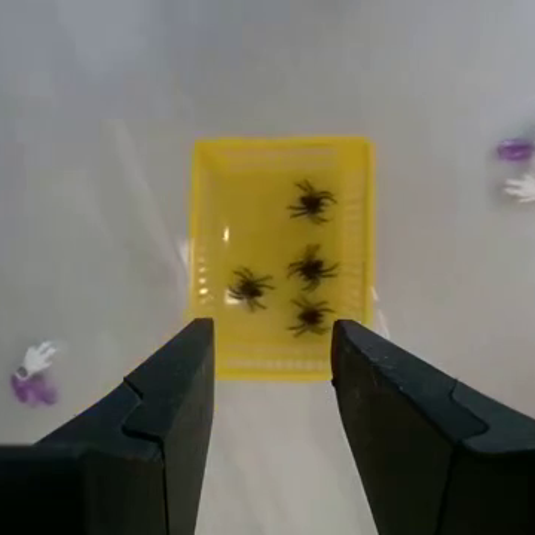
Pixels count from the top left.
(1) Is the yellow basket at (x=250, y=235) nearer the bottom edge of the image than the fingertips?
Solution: Nope.
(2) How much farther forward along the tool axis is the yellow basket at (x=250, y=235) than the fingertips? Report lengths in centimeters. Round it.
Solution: 24 cm.
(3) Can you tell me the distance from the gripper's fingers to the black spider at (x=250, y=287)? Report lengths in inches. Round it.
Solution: 10 in.
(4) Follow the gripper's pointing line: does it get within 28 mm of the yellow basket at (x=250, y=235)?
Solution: Nope.
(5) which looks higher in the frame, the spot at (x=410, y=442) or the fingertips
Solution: The fingertips.
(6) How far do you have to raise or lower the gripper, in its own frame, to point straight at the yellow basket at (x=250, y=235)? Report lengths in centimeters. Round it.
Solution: Down 5 cm.
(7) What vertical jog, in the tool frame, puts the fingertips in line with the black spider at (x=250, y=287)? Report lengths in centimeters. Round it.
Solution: Down 8 cm.
